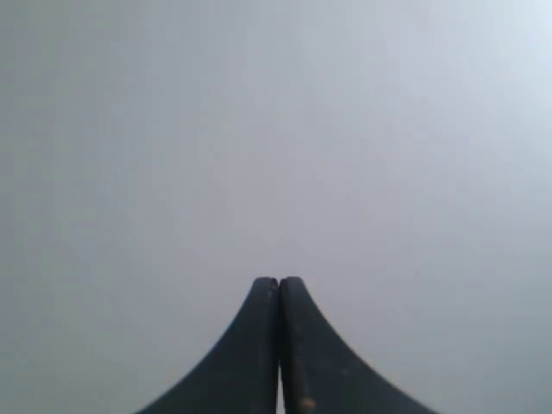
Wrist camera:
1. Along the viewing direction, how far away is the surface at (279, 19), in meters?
About 0.654 m from the camera.
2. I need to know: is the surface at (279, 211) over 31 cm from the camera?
yes
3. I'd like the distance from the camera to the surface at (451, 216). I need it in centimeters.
67.6 cm.
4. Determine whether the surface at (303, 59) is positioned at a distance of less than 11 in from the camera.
no
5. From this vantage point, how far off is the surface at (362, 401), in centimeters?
6.3 cm, roughly.
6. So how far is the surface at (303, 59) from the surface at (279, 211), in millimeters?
They're about 239 mm apart.
